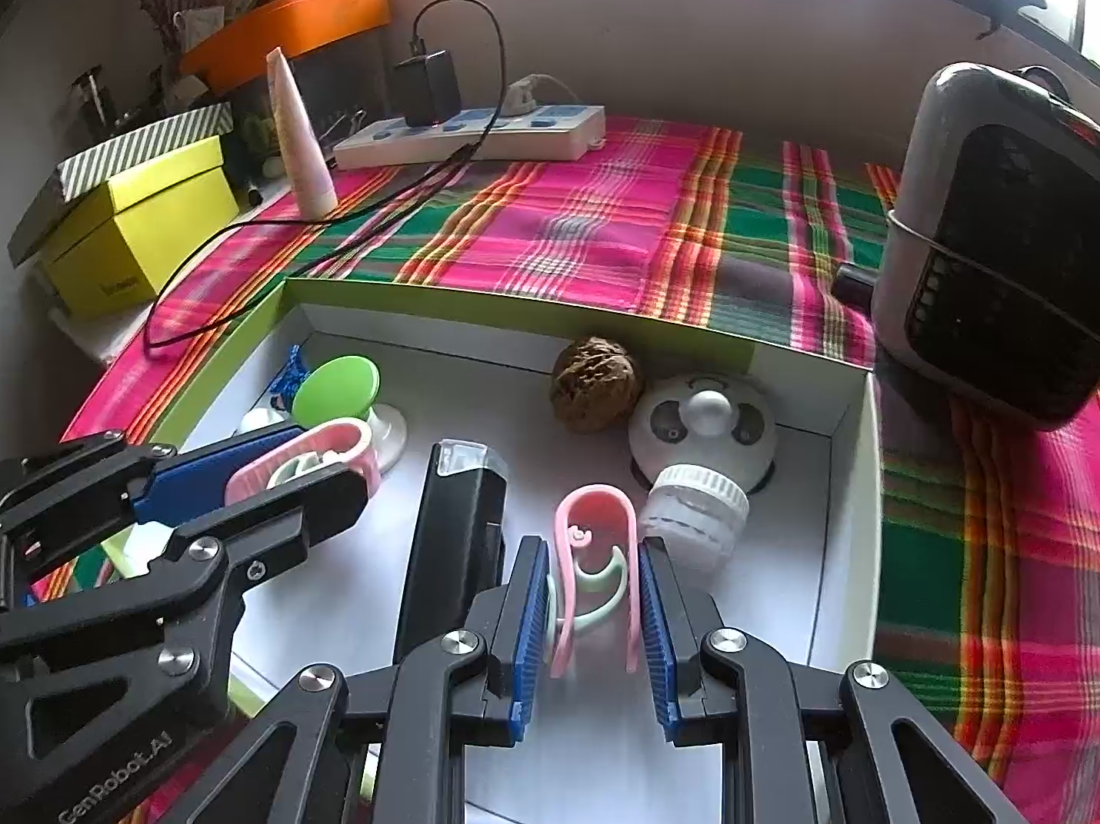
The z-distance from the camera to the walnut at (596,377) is 0.14 m.
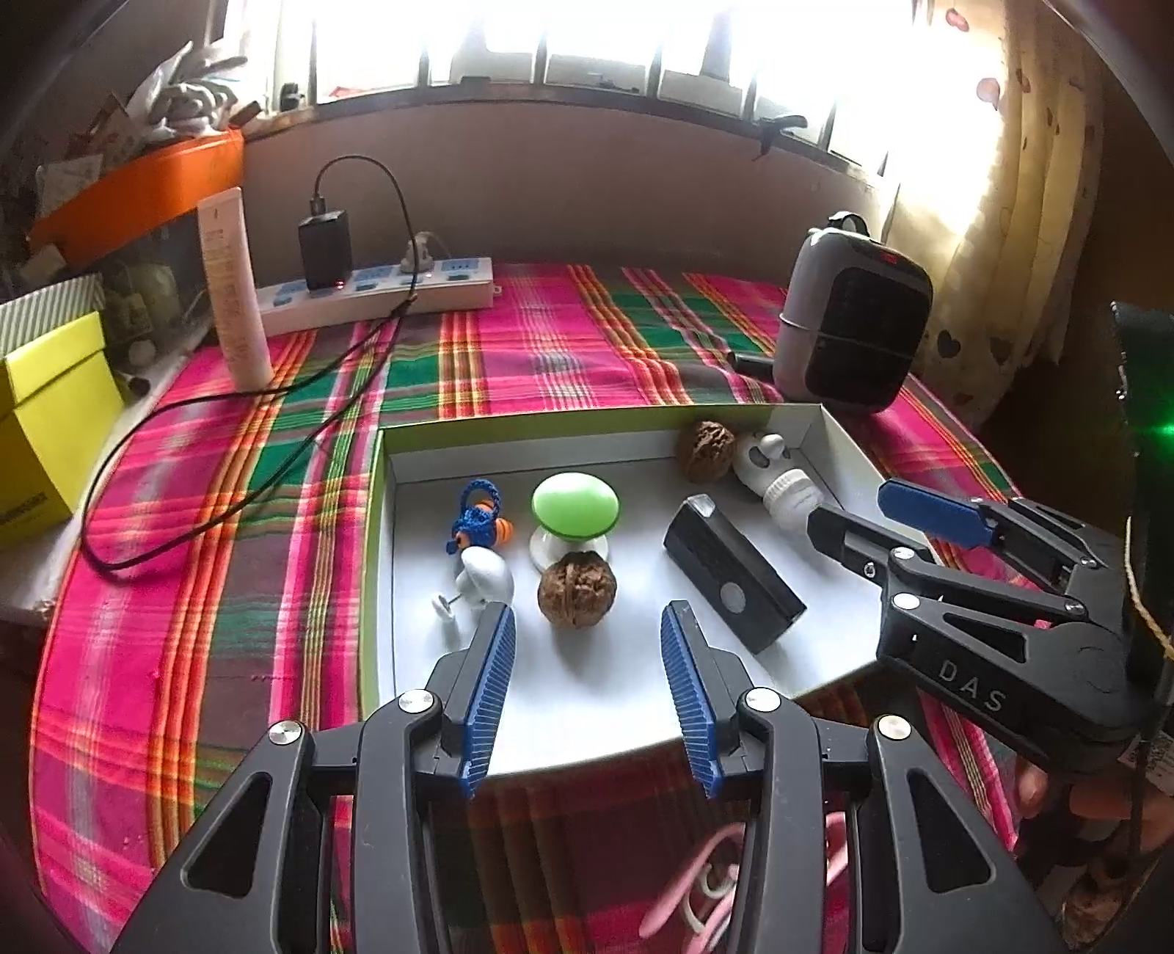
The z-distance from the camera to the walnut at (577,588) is 0.15 m.
